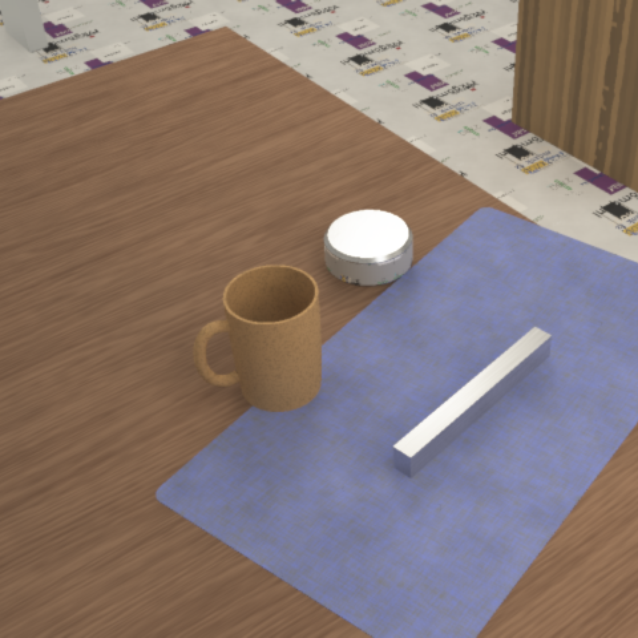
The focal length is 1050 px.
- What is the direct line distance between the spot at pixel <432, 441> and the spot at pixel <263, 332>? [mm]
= 155
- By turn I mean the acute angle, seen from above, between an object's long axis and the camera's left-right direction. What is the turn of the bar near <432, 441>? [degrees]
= 45
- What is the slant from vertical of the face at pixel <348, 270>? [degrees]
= 0
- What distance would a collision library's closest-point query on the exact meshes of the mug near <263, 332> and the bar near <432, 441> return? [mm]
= 100
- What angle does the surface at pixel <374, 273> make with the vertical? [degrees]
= 0
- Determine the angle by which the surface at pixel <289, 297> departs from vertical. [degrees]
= 1
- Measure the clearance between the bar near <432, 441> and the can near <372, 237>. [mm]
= 152
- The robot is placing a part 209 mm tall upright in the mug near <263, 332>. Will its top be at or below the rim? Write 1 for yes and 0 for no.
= 0
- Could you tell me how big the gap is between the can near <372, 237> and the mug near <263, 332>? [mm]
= 106
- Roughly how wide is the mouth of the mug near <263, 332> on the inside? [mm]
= 71
